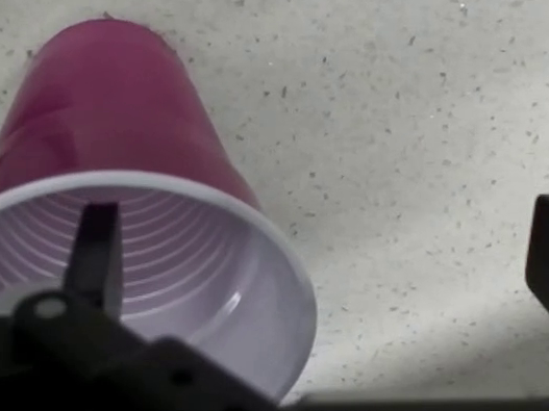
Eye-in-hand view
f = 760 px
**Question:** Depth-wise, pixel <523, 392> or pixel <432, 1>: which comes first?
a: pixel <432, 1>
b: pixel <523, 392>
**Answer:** a

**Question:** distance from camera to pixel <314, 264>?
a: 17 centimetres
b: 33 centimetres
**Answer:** b

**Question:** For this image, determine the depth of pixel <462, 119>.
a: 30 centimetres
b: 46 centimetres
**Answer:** a

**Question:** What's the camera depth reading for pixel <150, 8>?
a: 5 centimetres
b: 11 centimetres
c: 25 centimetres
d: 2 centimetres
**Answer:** c

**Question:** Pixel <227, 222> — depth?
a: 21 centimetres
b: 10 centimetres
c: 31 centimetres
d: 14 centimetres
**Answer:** a

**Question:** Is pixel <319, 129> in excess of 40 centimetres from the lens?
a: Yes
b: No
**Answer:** b

